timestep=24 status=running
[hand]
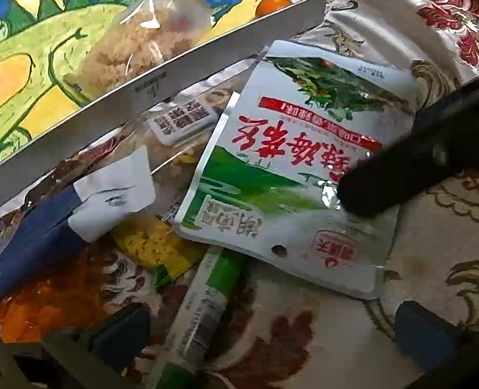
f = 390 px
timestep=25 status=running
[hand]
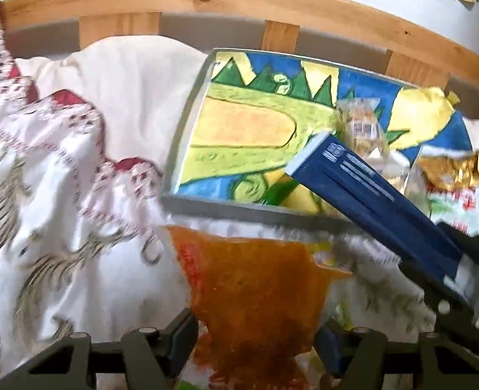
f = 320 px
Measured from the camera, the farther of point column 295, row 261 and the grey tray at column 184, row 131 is the grey tray at column 184, row 131.
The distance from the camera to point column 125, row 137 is 0.334 m.
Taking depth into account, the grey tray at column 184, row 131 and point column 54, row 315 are 0.217 m apart.
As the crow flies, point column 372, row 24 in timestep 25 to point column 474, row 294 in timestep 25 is 0.378 m.
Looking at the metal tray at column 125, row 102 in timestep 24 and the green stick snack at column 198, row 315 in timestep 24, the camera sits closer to the green stick snack.
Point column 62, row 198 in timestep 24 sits 0.167 m from the camera.
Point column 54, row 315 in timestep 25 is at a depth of 0.196 m.
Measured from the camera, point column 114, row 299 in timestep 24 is 0.169 m away.
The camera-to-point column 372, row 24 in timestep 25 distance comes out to 0.371 m.
